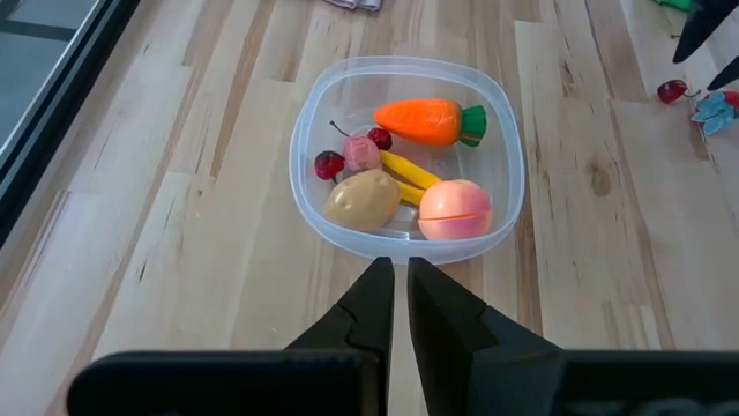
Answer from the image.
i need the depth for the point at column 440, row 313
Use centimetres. 7.3 centimetres
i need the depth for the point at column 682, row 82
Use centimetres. 37.4 centimetres
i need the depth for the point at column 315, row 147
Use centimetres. 33.3 centimetres
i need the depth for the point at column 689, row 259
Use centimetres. 31.0 centimetres
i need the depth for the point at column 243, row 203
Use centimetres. 30.6 centimetres
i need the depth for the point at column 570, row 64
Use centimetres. 40.1 centimetres
